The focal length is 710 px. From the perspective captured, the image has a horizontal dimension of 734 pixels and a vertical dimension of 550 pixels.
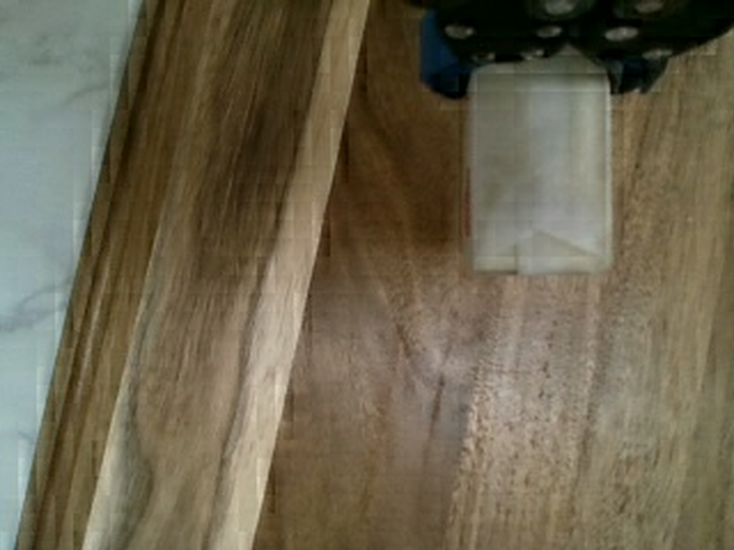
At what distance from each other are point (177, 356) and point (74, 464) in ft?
0.192

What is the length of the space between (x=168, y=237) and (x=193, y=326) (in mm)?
38

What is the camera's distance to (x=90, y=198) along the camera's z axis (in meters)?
0.303

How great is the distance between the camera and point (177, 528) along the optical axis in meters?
0.283

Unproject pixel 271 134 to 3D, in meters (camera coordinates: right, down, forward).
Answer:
(-0.039, -0.057, 0.288)

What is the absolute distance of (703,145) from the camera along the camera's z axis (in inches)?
11.16

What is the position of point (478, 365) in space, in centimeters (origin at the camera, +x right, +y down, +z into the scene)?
(4.4, 3.6, 28.1)

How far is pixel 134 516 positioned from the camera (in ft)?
0.930

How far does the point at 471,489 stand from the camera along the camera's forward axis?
0.279m

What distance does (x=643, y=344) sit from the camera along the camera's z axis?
0.280 metres

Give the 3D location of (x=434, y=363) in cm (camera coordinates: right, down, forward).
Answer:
(2.7, 3.5, 28.1)

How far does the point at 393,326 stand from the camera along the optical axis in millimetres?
283

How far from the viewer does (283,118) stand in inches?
11.35

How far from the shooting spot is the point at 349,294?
0.284 metres

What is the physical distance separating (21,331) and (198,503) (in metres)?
0.105

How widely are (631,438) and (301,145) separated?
176 mm

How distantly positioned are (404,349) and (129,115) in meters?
0.149

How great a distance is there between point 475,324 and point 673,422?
8.7 centimetres
